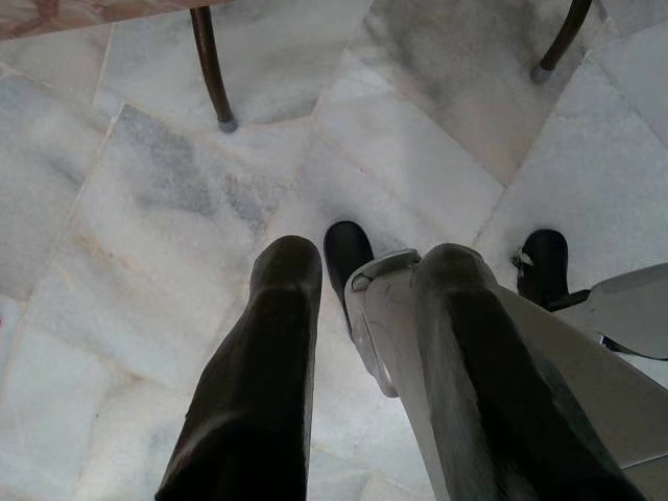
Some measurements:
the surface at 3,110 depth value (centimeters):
60.7
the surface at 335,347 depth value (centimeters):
65.9
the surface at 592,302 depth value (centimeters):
45.2
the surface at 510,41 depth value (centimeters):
63.2
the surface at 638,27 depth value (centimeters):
64.1
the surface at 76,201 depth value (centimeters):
62.4
